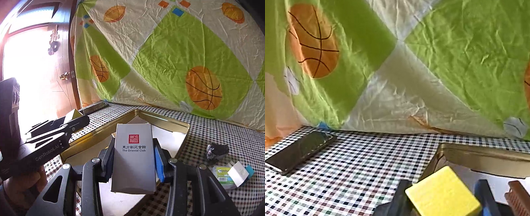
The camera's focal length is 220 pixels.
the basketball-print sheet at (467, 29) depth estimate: 0.366m
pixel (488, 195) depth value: 0.090m
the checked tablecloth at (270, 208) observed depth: 0.241m
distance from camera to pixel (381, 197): 0.276m
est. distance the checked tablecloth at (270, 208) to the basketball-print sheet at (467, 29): 0.427m
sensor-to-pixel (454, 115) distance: 0.444m
